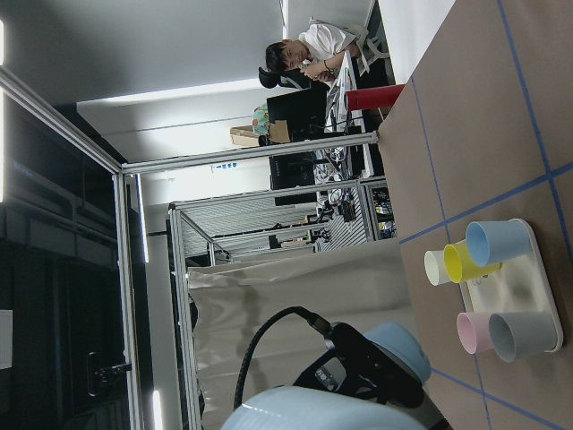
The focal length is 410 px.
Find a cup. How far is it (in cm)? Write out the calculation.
Pixel: (494, 242)
Edge pixels: (493, 222), (503, 260)
Size in the image = √((503 - 493)² + (260 - 222)²) = 39 px
Real size ≈ 6.3 cm
Distance = focal length · real size / size in the image = 410 · 6.3 / 39 = 66.2 cm
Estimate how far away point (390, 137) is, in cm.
133.5
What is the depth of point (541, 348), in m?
0.644
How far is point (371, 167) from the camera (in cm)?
206.6
